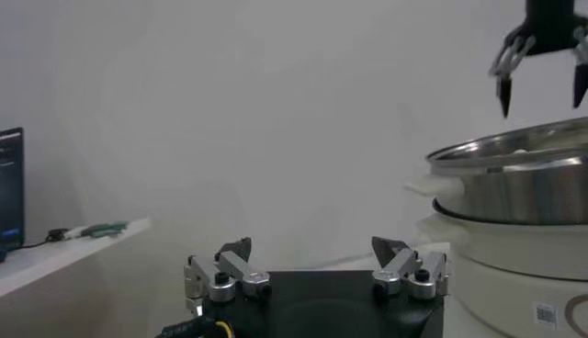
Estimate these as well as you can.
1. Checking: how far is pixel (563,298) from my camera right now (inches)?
Approximately 11.4 in.
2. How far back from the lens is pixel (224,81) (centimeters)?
Approximately 68.2 cm.
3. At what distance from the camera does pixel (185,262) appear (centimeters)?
Looks like 72.8 cm.
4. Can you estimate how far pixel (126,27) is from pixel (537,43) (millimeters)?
The distance is about 783 mm.
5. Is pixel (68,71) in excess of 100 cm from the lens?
No
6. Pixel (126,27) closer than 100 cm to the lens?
Yes
